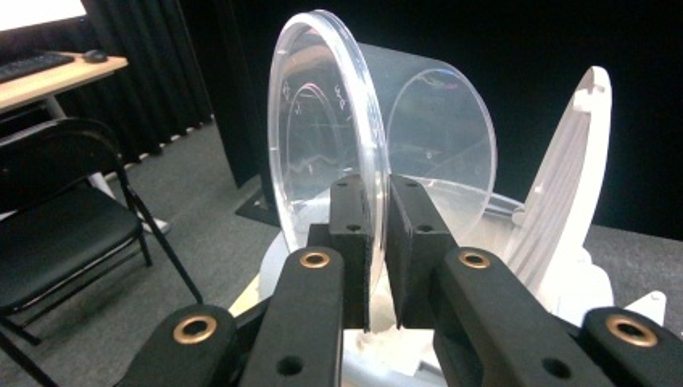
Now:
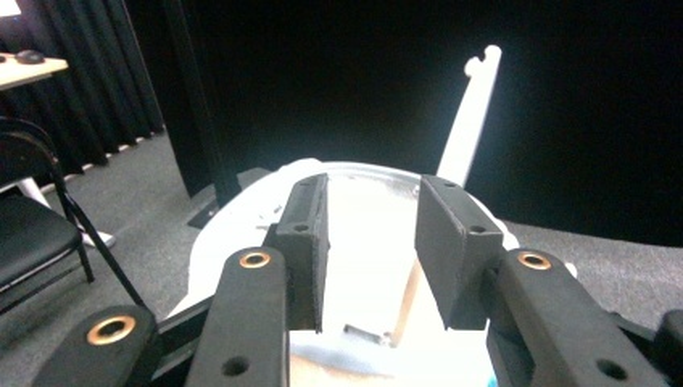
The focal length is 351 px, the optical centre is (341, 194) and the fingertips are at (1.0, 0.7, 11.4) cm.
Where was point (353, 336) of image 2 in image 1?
[425, 375]
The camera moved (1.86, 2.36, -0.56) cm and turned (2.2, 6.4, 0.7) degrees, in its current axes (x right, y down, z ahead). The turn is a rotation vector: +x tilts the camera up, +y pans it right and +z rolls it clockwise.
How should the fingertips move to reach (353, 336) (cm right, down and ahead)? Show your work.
In image 1: (425, 375)
Lens distortion: small
Corrected for the turn = (425, 375) rotated by (-2.2, -6.4, -0.7) degrees = (388, 388)
Disparity in y = 388 - 336 = 52 px
Pixels from centre = 388 - 194 = 194 px
Depth = (focal length * move down - pixels from centre * move ahead) / disparity = (351 * 2.36 - 194 * (-0.56)) / 52 = (828.36 - (-108.64)) / 52 = 937 / 52 = 18.0 cm
Right of the camera = (x - centre x) * depth / focal length = (353 - 341) * 18.0 / 351 = 0.6 cm
Down from the camera = (y - centre y) * depth / focal length = (336 - 194) * 18.0 / 351 = 7.3 cm
From the fingertips = (right, down, depth) - fingertips = (0.6, 7.3, 18.0) - (1.0, 0.7, 11.4) = (-0.4, 6.6, 6.6) cm
Between the fingers? no
